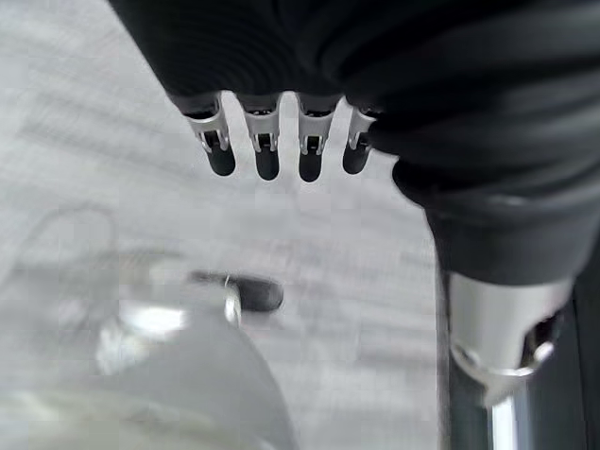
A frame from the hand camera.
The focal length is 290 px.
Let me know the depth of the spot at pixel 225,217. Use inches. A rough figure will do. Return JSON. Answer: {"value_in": 25}
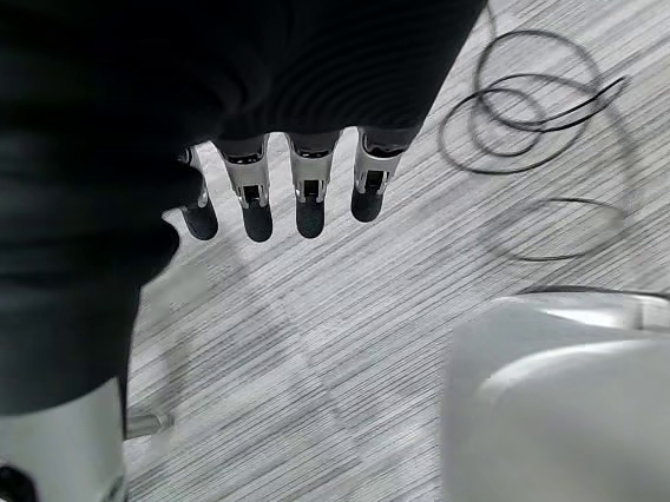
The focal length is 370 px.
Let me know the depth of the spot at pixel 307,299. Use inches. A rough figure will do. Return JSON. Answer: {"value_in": 27}
